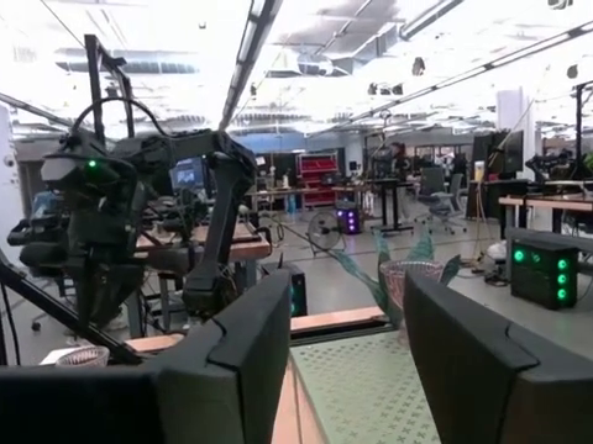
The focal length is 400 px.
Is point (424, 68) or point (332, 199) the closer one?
point (424, 68)

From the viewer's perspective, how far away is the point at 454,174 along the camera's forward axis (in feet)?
16.74

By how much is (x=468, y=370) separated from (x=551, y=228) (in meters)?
4.20

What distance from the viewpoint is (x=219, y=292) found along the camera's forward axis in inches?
27.90

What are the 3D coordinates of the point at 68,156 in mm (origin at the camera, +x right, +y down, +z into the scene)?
(-285, -83, 513)

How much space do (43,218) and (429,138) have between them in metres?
4.83

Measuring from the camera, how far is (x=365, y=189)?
5501 millimetres

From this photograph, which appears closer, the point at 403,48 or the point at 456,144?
the point at 403,48

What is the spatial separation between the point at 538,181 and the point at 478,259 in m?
0.99

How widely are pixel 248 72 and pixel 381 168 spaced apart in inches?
83.69

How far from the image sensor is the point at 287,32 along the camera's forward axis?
4584mm

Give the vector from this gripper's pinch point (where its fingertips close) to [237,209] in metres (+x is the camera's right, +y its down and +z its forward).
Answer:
(-0.128, -0.044, 0.675)

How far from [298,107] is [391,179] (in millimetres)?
1598

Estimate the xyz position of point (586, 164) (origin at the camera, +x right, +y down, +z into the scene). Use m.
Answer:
(2.278, -0.452, 3.013)

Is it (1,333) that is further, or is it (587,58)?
(587,58)

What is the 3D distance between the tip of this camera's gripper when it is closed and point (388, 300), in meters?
0.45

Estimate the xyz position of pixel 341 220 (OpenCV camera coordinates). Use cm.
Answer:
(64.4, -2.7, 563.3)

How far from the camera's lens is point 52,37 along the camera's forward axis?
4343 mm

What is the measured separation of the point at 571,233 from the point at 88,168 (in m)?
4.01

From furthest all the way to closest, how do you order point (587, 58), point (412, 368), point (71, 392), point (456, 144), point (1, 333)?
1. point (456, 144)
2. point (587, 58)
3. point (1, 333)
4. point (412, 368)
5. point (71, 392)

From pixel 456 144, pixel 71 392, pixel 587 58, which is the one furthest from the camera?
pixel 456 144

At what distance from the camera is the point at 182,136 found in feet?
2.11

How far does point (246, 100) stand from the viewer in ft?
17.90

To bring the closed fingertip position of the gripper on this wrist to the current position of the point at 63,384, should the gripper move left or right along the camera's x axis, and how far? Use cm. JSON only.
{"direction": "left", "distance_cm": 3.6}

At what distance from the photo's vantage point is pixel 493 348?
2.47 inches

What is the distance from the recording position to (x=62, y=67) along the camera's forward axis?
4574 millimetres

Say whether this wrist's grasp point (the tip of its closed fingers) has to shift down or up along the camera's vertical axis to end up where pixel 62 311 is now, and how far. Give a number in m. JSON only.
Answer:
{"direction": "down", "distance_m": 0.128}
